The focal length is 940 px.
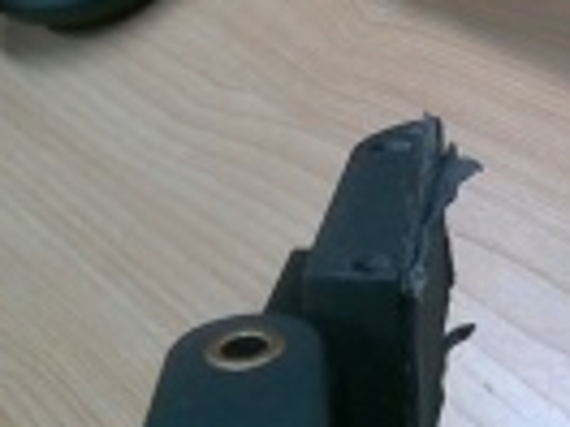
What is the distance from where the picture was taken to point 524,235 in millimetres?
250

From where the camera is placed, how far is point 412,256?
0.258 feet

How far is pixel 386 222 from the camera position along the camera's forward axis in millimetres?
82

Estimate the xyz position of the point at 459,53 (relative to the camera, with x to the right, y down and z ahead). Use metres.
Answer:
(0.058, -0.053, 0.306)

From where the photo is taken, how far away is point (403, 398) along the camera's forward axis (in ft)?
0.25

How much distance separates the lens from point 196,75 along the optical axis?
13.95 inches

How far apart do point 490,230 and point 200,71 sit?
0.14 m

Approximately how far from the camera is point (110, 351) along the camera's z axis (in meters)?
0.29

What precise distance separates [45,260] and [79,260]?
0.01 meters

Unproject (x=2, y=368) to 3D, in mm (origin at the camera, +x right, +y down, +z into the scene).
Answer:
(-78, 44, 300)

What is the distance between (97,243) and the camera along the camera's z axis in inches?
12.50

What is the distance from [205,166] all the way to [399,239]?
244mm

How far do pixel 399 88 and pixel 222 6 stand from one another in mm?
100

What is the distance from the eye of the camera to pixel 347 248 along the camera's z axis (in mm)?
79

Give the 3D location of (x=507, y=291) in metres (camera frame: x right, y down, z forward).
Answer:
(0.058, 0.021, 0.242)

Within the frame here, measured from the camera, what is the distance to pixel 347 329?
0.08m

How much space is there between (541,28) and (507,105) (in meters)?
0.04
